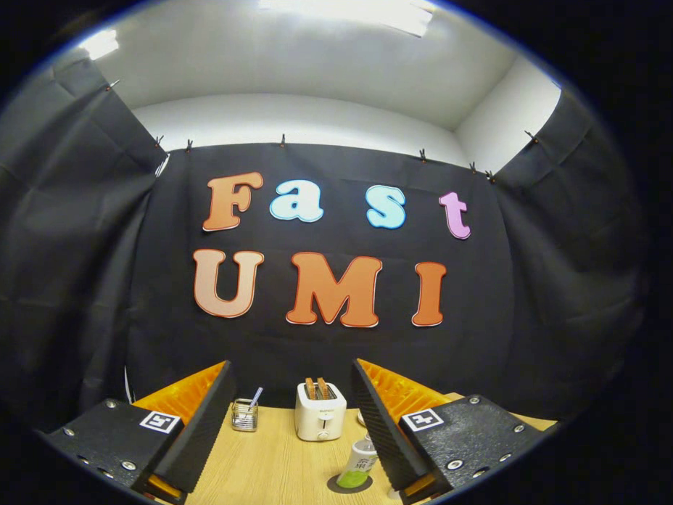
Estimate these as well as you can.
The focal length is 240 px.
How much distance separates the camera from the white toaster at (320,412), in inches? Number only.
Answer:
17.3
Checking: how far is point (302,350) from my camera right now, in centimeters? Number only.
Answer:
72.9
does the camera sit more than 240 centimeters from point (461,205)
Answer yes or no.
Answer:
No.
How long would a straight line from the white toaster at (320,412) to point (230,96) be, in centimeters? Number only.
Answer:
276.6
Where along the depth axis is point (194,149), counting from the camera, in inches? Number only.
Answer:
38.8
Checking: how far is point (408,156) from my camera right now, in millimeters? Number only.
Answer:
1183
